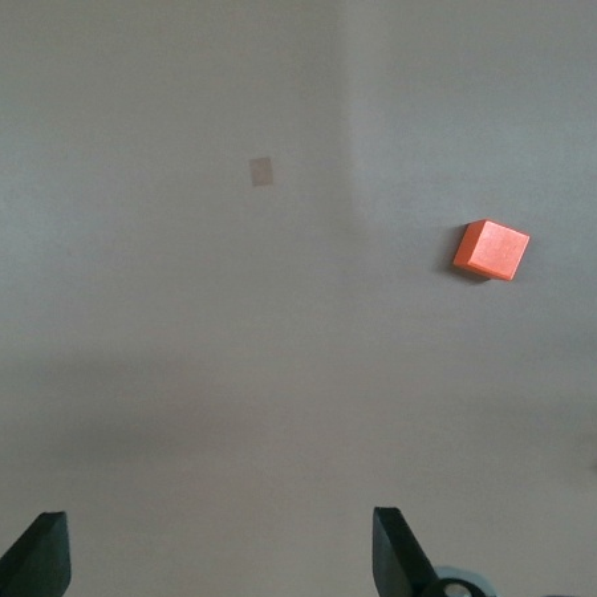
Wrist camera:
[INFO] breadth of the block at (492,246) (cm): 5.9
[INFO] the block at (492,246) depth (from camera) (cm): 51.9
